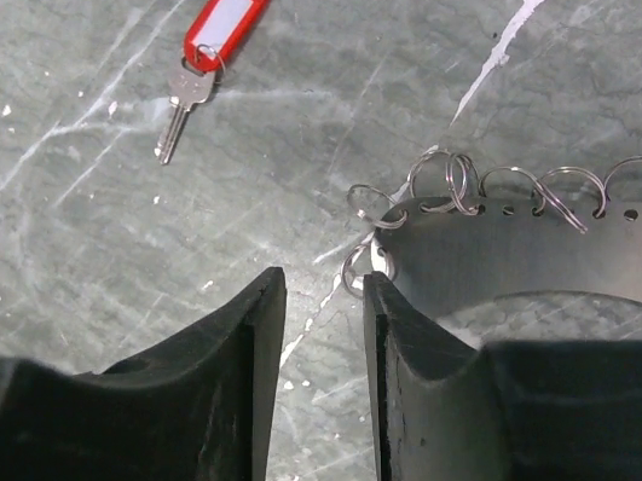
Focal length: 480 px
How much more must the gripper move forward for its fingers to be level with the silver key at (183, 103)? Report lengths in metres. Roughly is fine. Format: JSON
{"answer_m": 0.09}
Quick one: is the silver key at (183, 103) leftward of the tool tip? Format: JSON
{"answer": true}
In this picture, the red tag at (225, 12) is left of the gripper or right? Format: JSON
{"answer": "left"}
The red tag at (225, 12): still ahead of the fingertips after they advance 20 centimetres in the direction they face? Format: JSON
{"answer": false}
